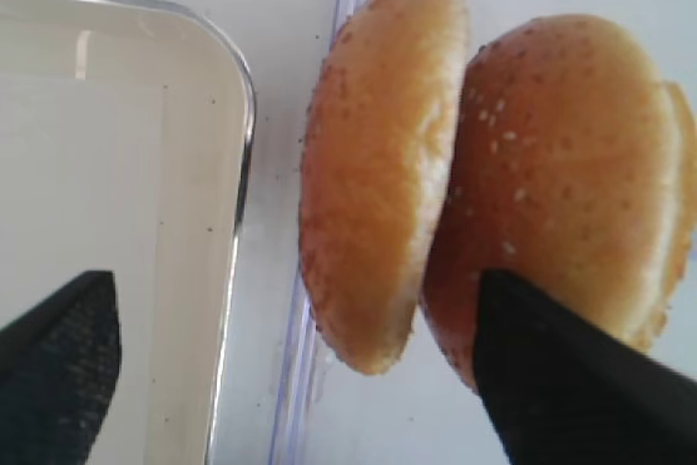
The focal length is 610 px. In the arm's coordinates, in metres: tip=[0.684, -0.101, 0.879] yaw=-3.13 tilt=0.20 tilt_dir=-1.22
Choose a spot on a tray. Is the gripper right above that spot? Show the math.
Tray: pixel (74, 123)
Where the gripper would land: (299, 297)
Gap right in the image ≈ -0.079 m
Gap up in the image ≈ 0.029 m
Image right, in the arm's axes = (cos(yaw), sin(yaw)) = (cos(-3.13), sin(-3.13)) = (-1.000, -0.012)
Image up, in the arm's axes = (-sin(yaw), cos(yaw)) = (0.012, -1.000)
Move = gap right * image right + gap up * image up = -0.079 * (-1.000, -0.012) + 0.029 * (0.012, -1.000) = (0.079, -0.028) m
New position = tip + move = (0.684, -0.101) + (0.079, -0.028) = (0.763, -0.129) m
Length of the move = sqrt(0.079^2 + (-0.028)^2) = 0.084 m
Lined up (within 0.02 m)? 0.084 >= 0.02, so no
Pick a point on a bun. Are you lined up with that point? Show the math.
Bun: pixel (384, 110)
Where the gripper would land: (299, 297)
Gap right in the image ≈ 0.015 m
Gap up in the image ≈ 0.040 m
Image right, in the arm's axes = (cos(yaw), sin(yaw)) = (cos(-3.13), sin(-3.13)) = (-1.000, -0.012)
Image up, in the arm's axes = (-sin(yaw), cos(yaw)) = (0.012, -1.000)
Move = gap right * image right + gap up * image up = 0.015 * (-1.000, -0.012) + 0.040 * (0.012, -1.000) = (-0.015, -0.040) m
New position = tip + move = (0.684, -0.101) + (-0.015, -0.040) = (0.669, -0.141) m
Length of the move = sqrt((-0.015)^2 + (-0.040)^2) = 0.043 m
Lined up (within 0.02 m)? 0.043 >= 0.02, so no
